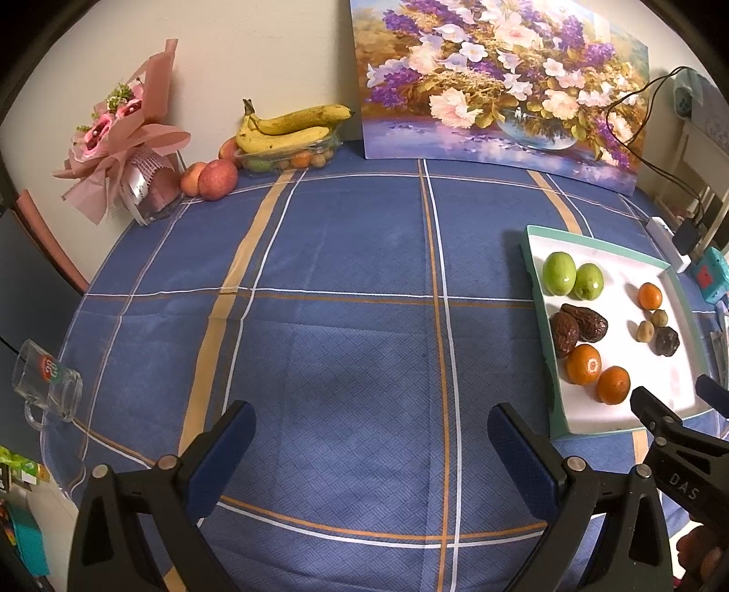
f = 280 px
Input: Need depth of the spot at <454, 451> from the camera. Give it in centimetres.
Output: Roughly 18.7 centimetres.
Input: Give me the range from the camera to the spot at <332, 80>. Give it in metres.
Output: Roughly 0.366 metres.
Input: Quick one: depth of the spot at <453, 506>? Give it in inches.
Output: Roughly 6.5 inches.
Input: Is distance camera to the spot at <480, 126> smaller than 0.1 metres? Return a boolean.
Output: False
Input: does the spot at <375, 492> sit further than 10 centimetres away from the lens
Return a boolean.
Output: True
